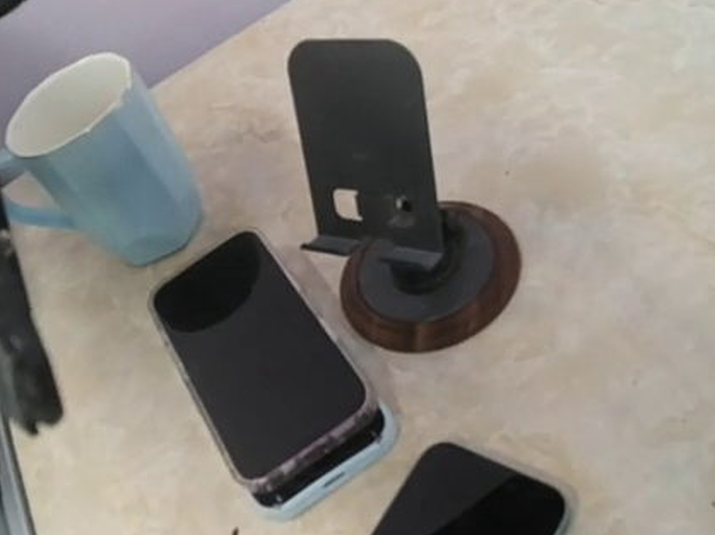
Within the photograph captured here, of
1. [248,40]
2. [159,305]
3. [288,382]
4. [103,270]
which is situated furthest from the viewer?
[248,40]

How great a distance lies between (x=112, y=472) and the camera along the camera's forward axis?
1.422 ft

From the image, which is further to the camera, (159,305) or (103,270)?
(103,270)

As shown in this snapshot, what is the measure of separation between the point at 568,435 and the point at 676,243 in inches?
4.42

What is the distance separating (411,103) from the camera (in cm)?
35.2

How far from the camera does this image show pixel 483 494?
0.350 meters

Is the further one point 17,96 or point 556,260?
point 17,96

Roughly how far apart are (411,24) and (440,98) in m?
0.090

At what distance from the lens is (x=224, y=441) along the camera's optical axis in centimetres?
39.5

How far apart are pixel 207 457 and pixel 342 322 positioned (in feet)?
0.317

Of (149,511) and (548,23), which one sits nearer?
(149,511)

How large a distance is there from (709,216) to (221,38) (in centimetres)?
45.5

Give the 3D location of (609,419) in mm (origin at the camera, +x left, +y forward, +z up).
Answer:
(-108, 363, -64)

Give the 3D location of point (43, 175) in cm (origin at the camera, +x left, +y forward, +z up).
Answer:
(17.1, 45.7, 5.1)

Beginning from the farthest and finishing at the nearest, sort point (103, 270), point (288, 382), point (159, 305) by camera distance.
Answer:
point (103, 270) → point (159, 305) → point (288, 382)

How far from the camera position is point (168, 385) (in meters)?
0.460

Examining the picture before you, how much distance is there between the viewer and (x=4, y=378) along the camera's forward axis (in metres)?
0.123

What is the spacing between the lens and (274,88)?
1.977 ft

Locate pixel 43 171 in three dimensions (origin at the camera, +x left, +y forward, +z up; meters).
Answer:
(0.170, 0.455, 0.053)

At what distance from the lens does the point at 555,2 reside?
0.559 meters

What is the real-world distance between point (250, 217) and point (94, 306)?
0.364ft

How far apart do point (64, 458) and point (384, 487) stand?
18.5cm

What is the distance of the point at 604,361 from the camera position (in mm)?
382
